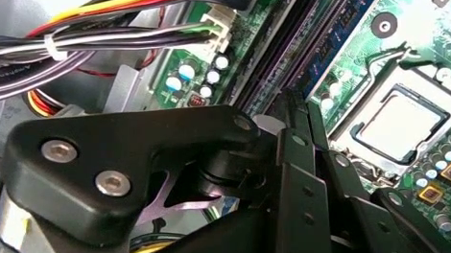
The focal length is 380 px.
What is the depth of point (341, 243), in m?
0.096
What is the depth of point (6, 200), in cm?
7.6
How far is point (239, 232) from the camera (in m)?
0.083
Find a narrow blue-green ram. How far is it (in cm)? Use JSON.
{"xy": [359, 4], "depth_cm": 16.9}
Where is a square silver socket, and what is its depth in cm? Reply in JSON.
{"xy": [402, 118], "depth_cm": 19.5}
